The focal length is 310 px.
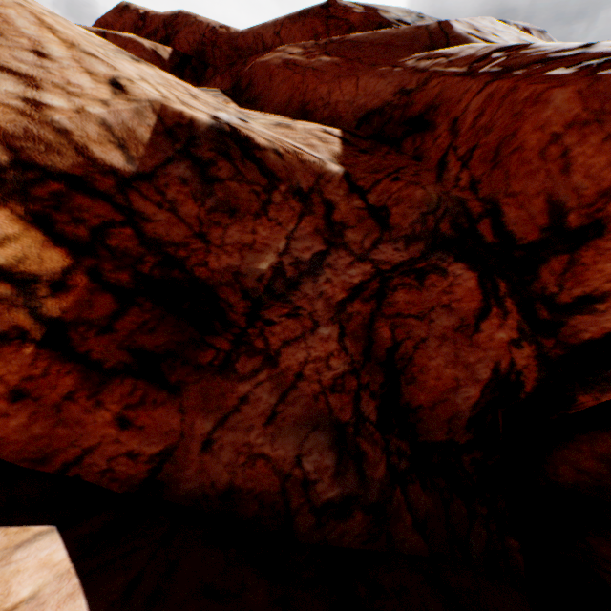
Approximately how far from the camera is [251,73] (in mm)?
10758

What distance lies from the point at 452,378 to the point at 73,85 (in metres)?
6.78

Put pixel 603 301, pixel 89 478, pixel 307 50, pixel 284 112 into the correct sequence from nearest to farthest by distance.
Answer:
pixel 89 478 < pixel 603 301 < pixel 284 112 < pixel 307 50

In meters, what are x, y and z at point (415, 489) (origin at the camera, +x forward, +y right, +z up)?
(4.83, 1.74, -2.91)

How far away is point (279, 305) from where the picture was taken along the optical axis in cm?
480

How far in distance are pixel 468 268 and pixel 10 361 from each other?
6.38 meters

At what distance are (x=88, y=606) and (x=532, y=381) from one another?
20.3 ft

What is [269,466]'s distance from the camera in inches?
165

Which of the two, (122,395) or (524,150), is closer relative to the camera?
(122,395)

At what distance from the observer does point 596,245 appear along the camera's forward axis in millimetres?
4363

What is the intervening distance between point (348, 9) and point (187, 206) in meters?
13.8

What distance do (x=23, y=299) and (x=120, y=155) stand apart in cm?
212

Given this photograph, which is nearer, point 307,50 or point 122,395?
point 122,395

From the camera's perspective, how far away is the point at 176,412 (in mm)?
4160

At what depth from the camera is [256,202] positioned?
16.0ft

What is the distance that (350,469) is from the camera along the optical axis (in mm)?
4414

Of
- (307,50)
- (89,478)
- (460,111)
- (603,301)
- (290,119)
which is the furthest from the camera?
(307,50)

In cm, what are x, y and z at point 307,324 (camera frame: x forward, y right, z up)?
(471, 4, -29)

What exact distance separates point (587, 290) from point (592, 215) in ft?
3.60

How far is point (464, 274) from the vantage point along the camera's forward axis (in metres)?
5.15

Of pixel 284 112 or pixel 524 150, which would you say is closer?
pixel 524 150

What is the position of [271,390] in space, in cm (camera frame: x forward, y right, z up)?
(442, -49, -124)

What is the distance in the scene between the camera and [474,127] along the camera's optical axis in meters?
5.45
